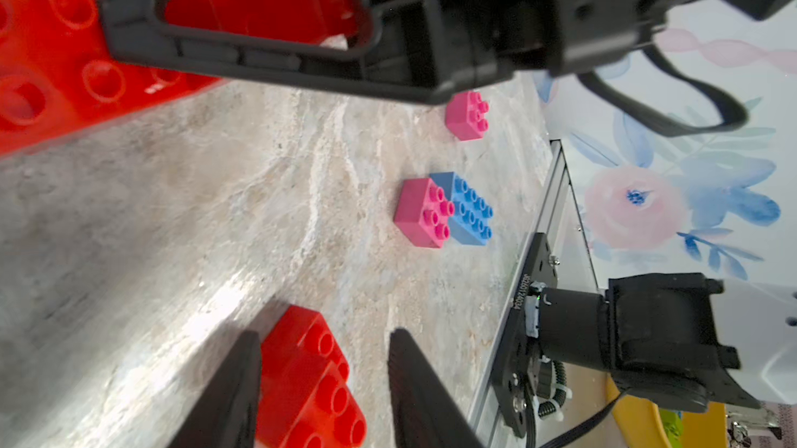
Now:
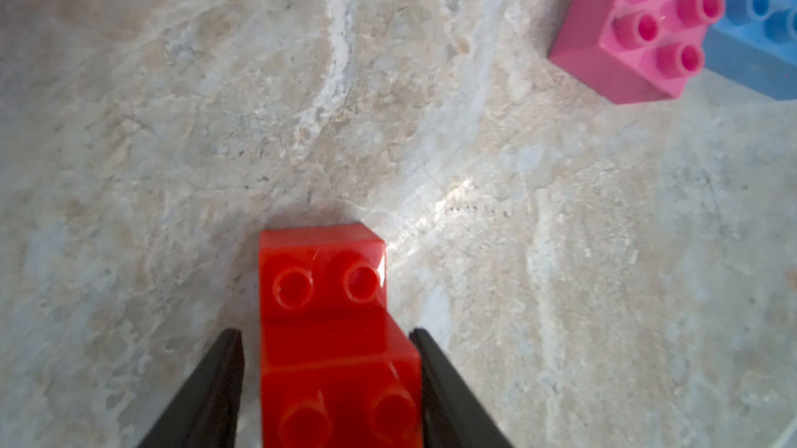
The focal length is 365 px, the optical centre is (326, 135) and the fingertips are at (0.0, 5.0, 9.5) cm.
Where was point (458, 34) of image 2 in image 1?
[361, 207]
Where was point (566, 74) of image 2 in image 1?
[399, 230]
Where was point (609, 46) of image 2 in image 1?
[422, 223]
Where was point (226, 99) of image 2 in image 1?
[258, 243]
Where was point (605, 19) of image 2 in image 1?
[420, 210]
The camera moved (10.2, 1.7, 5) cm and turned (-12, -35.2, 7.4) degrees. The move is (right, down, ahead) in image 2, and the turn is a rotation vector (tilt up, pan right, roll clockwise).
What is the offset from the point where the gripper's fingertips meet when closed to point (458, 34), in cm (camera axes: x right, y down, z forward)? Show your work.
In image 1: (361, 207)
Lens distortion: small
Without the rotation = (361, 207) rotated by (12, 35.2, -7.4) degrees = (643, 113)
Parallax in x = 643 − 458 = 185 px
Pixels from centre = 643 − 326 = 317 px
Depth = (focal length × move right − pixels from centre × move ahead) ÷ parallax = (365 × 10.2 − 317 × 5) ÷ 185 = (3723 − 1585) ÷ 185 = 2138 ÷ 185 = 11.6 cm
Right of the camera ≈ 4.2 cm
Down from the camera ≈ -3.0 cm
From the fingertips = (right, down, depth) − fingertips = (4.2, -3.0, 11.6) − (0.0, 5.0, 9.5) = (4.2, -8.0, 2.1) cm
Between the fingers? no
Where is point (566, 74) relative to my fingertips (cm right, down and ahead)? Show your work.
In image 1: (399, 230)
Lens distortion: small
Without the rotation = (399, 230) rotated by (12, 35.2, -7.4) degrees = (714, 139)
Parallax in x = 714 − 566 = 148 px
Pixels from centre = 714 − 326 = 388 px
Depth = (focal length × move right − pixels from centre × move ahead) ÷ parallax = (365 × 10.2 − 388 × 5) ÷ 148 = (3723 − 1940) ÷ 148 = 1783 ÷ 148 = 12.0 cm
Right of the camera = (x − centre x) × depth ÷ focal length = (566 − 326) × 12.0 ÷ 365 = 7.9 cm
Down from the camera = (y − centre y) × depth ÷ focal length = (74 − 135) × 12.0 ÷ 365 = -2.0 cm
From the fingertips = (right, down, depth) − fingertips = (7.9, -2.0, 12.0) − (0.0, 5.0, 9.5) = (7.9, -7.0, 2.5) cm
Between the fingers? no
